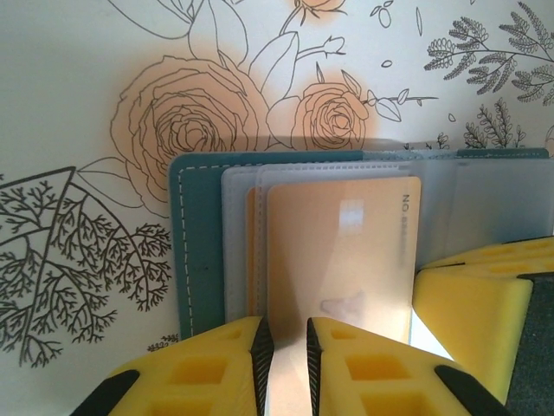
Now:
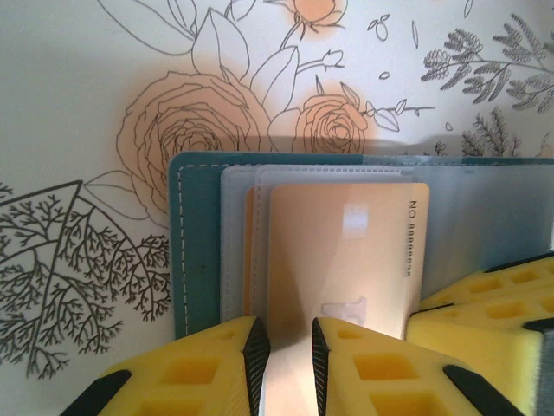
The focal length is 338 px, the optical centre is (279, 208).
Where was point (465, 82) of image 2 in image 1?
[469, 72]
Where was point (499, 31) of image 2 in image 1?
[505, 20]
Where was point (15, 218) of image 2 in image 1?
[6, 204]
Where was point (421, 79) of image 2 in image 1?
[425, 68]
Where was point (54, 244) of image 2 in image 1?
[47, 232]
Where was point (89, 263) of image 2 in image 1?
[83, 251]
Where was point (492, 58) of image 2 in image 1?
[497, 48]
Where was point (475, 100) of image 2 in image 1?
[479, 91]
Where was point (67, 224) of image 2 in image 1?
[60, 212]
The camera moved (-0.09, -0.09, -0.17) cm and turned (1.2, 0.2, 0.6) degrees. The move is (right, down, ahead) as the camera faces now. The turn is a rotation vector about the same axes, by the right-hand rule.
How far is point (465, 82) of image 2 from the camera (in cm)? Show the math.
Match in image 1: (469, 72)
Lens distortion: small
Without the rotation = (469, 72) rotated by (-1.2, -0.2, -0.6) degrees = (465, 78)
Shift in y = 78 - 82 = -4 px, too small to triangulate
Depth ~ 12.7 cm
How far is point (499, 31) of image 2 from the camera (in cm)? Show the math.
Match in image 1: (505, 20)
Lens distortion: small
Without the rotation = (505, 20) rotated by (-1.2, -0.2, -0.6) degrees = (499, 27)
Shift in y = 27 - 31 = -4 px, too small to triangulate
Depth ~ 13.1 cm
